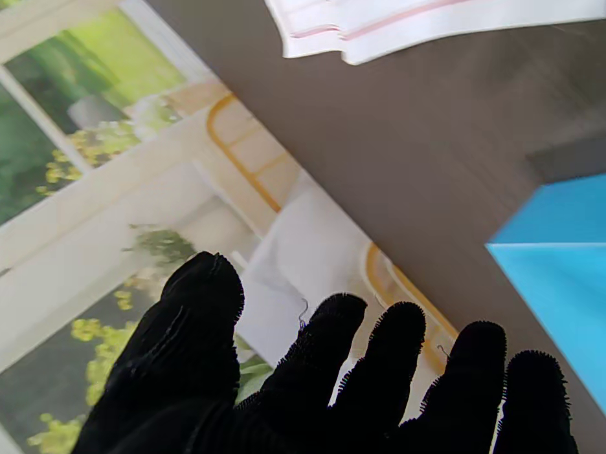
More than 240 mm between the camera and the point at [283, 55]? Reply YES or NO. YES.
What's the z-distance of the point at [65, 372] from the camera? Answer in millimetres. 355 mm.
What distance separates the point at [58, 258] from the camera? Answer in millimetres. 394 mm.
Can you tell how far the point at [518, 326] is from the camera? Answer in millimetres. 341 mm.
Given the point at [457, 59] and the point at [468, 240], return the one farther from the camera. The point at [468, 240].
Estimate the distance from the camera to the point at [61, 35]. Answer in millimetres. 479 mm.
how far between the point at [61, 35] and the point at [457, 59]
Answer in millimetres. 511 mm.
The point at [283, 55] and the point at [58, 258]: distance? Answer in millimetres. 320 mm.
